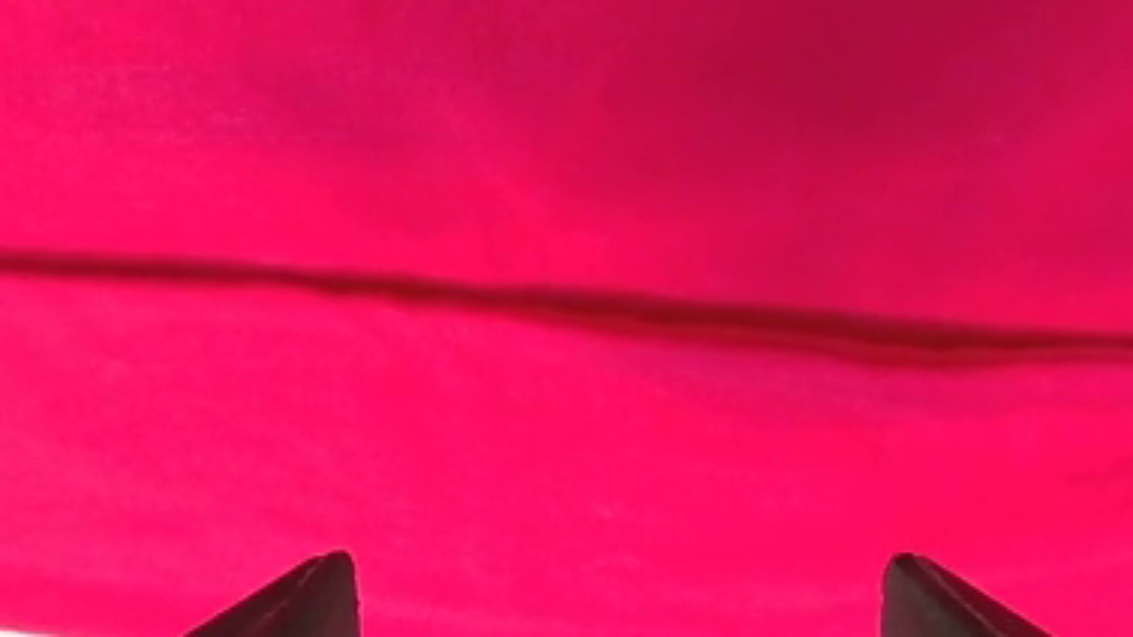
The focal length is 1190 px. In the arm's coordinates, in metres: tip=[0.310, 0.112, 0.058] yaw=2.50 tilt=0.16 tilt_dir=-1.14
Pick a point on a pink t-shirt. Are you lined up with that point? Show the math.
Pink t-shirt: pixel (620, 166)
Spot straight below the gripper: (666, 320)
Gap right in the picture ≈ -0.006 m
Gap up in the picture ≈ 0.028 m
Picture right, in the arm's axes = (cos(yaw), sin(yaw)) = (cos(2.50), sin(2.50)) = (-0.801, 0.598)
Picture up, in the arm's axes = (-sin(yaw), cos(yaw)) = (-0.598, -0.801)
Move = gap right · picture right + gap up · picture up = -0.006 · (-0.801, 0.598) + 0.028 · (-0.598, -0.801) = (-0.012, -0.026) m
Goal = tip + move = (0.310, 0.112) + (-0.012, -0.026) = (0.298, 0.086) m
Distance to move = √((-0.012)² + (-0.026)²) = 0.029 m
Lined up (within 0.02 m)? 0.029 ≥ 0.02, so no
